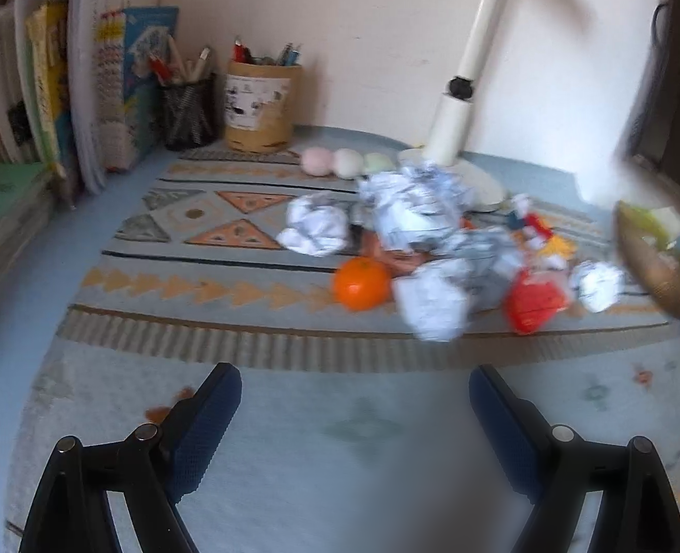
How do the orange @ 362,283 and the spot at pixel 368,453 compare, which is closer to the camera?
spot at pixel 368,453

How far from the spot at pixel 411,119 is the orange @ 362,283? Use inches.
13.8

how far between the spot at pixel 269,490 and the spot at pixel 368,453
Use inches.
2.2

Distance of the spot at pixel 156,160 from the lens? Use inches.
13.5

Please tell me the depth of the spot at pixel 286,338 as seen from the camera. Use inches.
7.6

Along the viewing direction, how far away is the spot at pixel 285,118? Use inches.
14.3

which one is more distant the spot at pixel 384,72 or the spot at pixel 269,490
spot at pixel 384,72

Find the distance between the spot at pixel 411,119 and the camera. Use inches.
17.3

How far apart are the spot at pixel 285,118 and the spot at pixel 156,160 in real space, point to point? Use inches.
6.9

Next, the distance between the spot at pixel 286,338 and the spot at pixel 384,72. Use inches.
15.6

